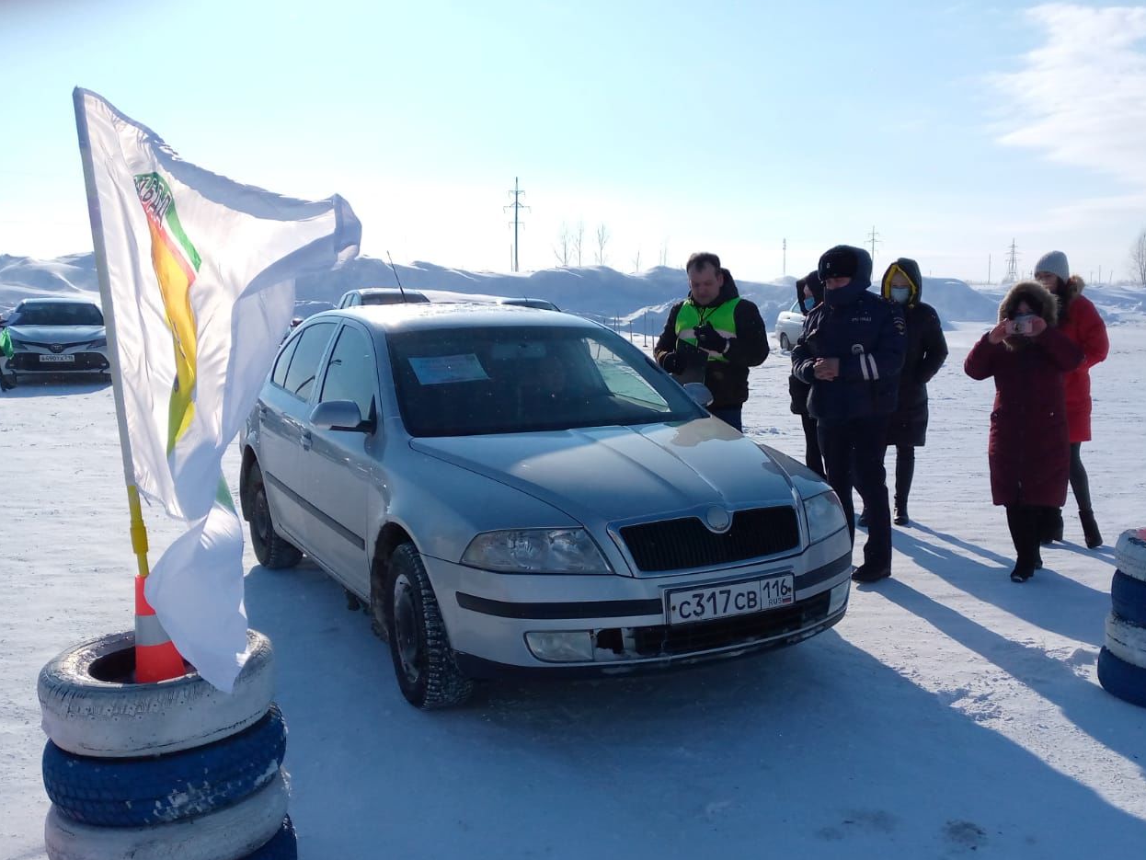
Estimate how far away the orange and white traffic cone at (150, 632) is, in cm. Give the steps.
Endpoints: (146, 574), (147, 683)
True span ≈ 28.8 cm
Apparent span = sqrt((147 - 146)^2 + (683 - 574)^2) = 109 px
Focal length ≈ 1020 px
Distance from the camera = focal length * true span / apparent span = 1020 * 28.8 / 109 = 269.5 cm
